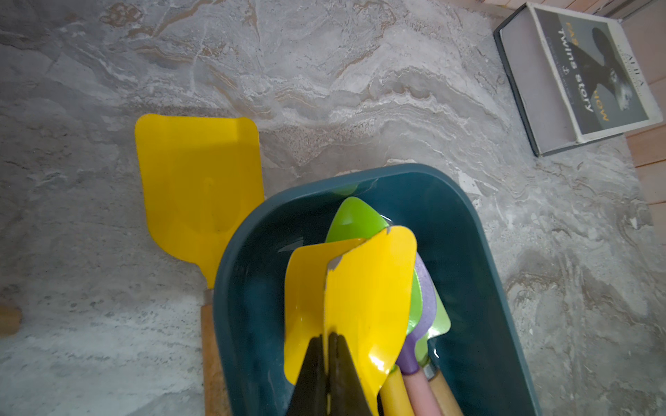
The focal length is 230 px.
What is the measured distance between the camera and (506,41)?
0.301 m

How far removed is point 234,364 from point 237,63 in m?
0.187

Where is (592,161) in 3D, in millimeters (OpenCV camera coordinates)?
(399, -73, 349)

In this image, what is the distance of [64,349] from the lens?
0.120m

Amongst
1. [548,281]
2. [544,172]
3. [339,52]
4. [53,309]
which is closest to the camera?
[53,309]

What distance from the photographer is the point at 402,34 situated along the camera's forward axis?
0.248 m

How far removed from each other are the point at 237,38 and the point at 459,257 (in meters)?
0.228

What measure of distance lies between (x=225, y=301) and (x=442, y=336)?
7.08 inches

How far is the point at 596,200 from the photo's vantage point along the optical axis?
33.4 centimetres

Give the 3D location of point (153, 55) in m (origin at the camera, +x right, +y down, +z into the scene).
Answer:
(-0.118, -0.100, 0.158)

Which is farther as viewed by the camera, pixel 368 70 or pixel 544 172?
pixel 544 172

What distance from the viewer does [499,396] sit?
0.160 metres

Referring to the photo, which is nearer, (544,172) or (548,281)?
(548,281)

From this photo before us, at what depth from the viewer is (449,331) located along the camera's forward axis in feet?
0.611

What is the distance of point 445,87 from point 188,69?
250mm

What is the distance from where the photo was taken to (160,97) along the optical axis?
15.5 cm

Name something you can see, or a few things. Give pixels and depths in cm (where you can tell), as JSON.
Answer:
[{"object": "storage box", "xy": [479, 259], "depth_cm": 15.3}, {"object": "yellow shovel", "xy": [371, 288]}]

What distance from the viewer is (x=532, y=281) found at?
258 mm
